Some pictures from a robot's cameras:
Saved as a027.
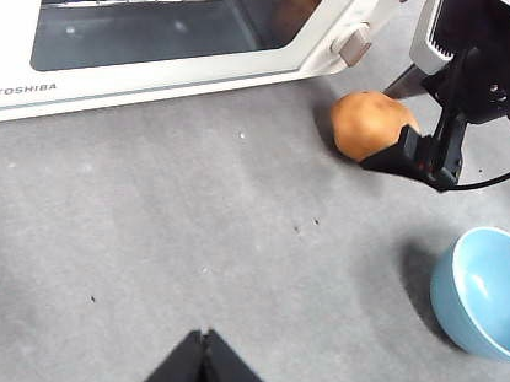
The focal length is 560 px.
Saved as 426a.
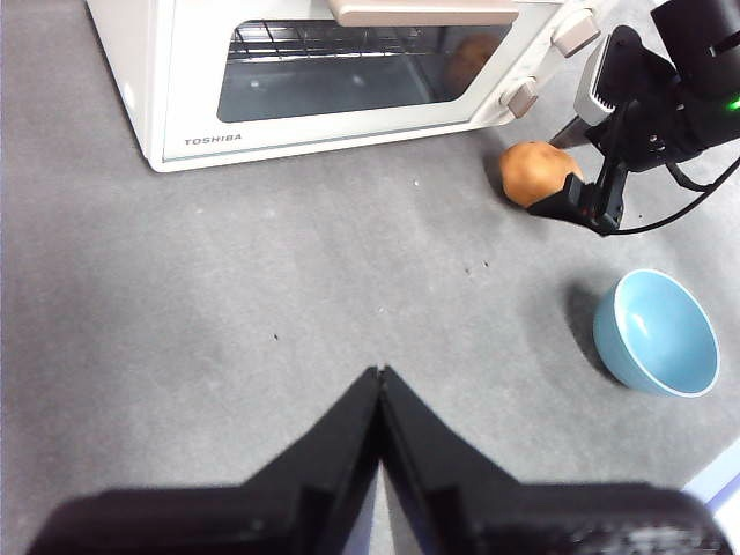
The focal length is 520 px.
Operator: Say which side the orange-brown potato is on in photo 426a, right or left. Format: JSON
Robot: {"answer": "right"}
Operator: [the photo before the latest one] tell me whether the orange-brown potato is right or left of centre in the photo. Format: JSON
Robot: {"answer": "right"}
